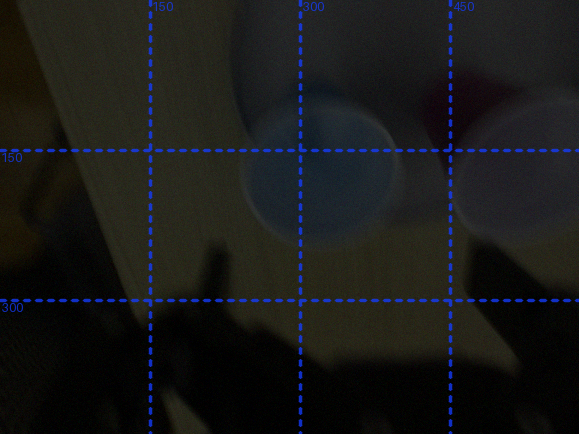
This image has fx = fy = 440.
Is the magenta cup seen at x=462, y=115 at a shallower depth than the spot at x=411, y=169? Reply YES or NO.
YES

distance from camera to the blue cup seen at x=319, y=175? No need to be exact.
In camera coordinates, the blue cup seen at x=319, y=175 has a depth of 0.34 meters.

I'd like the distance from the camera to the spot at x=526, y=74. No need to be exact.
The estimated depth of the spot at x=526, y=74 from the camera is 0.35 meters.

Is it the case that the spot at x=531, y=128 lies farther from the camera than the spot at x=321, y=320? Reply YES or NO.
NO

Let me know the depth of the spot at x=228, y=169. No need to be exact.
Along the camera's viewing axis, the spot at x=228, y=169 is 0.39 meters out.

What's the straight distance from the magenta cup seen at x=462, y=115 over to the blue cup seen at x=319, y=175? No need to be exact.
Taking depth into account, the magenta cup seen at x=462, y=115 and the blue cup seen at x=319, y=175 are 0.11 meters apart.

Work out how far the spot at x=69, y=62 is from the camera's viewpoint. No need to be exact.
The distance between the lens and the spot at x=69, y=62 is 0.34 meters.

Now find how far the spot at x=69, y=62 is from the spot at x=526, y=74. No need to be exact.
The estimated distance from the spot at x=69, y=62 to the spot at x=526, y=74 is 0.36 meters.

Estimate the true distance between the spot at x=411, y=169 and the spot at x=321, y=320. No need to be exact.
distance from the spot at x=411, y=169 to the spot at x=321, y=320 is roughly 0.19 meters

